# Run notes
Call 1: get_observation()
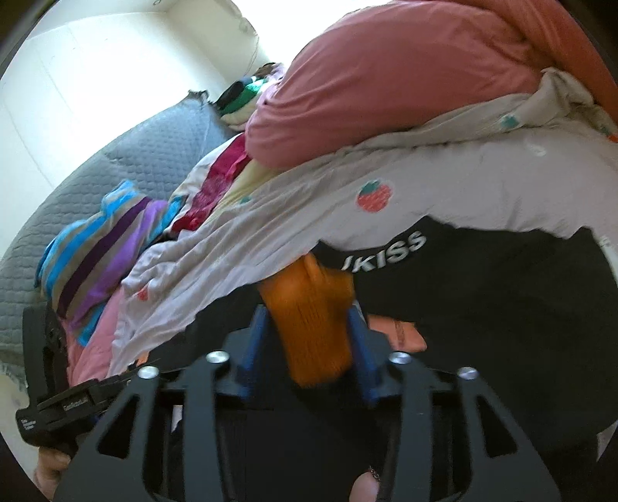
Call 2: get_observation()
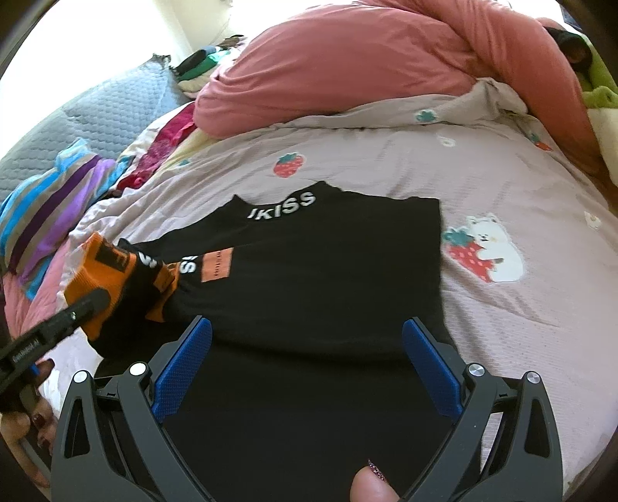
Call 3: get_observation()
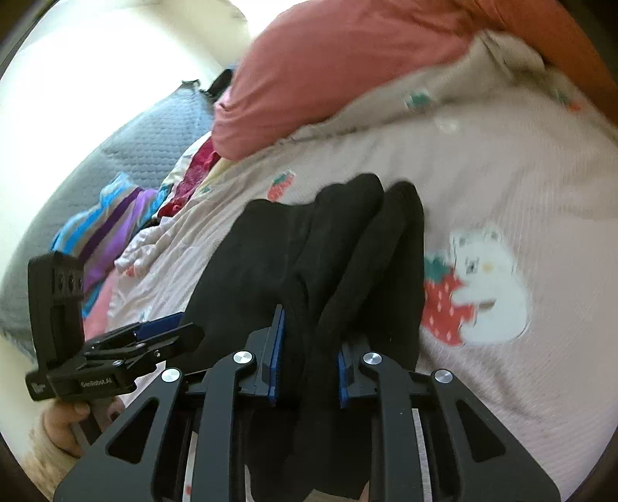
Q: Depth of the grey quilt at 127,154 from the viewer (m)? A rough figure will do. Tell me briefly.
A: Roughly 0.97 metres.
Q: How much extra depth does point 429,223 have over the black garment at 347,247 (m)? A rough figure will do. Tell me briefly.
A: Around 0.05 metres deeper.
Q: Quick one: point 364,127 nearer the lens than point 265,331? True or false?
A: False.
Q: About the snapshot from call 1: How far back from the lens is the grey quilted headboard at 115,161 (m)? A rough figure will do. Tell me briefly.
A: That's 0.83 metres.
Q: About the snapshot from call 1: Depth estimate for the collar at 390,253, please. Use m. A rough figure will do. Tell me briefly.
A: Looks like 0.23 metres.
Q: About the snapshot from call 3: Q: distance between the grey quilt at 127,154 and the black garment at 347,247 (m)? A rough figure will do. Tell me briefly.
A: About 1.45 metres apart.
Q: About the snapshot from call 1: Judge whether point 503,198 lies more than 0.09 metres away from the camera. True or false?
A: True.
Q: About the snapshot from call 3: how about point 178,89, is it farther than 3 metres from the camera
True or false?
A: False.
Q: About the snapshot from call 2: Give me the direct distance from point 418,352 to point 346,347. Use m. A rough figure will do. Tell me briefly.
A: Somewhere around 0.09 metres.
